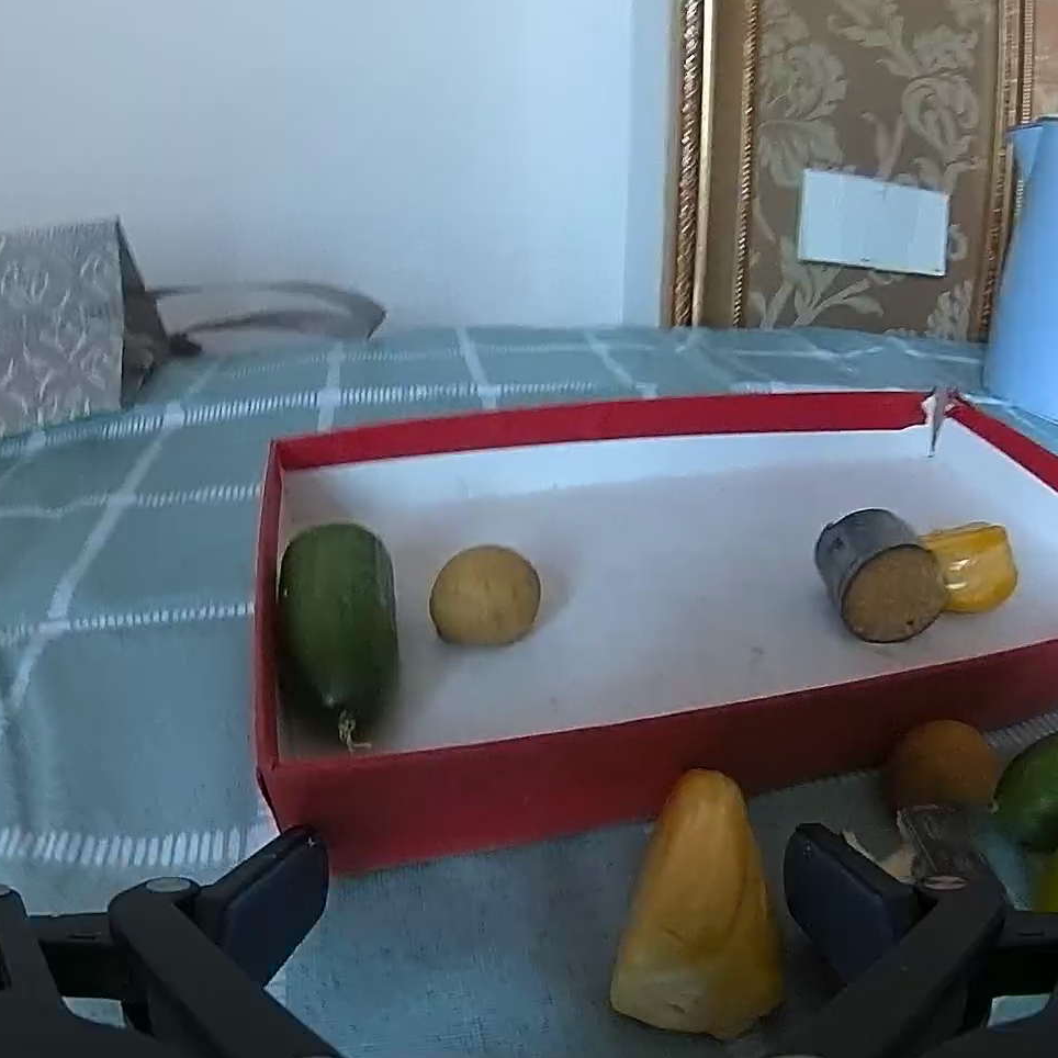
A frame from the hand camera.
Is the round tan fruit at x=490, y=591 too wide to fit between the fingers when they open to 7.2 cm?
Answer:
No.
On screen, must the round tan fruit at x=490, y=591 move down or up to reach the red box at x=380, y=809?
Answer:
down
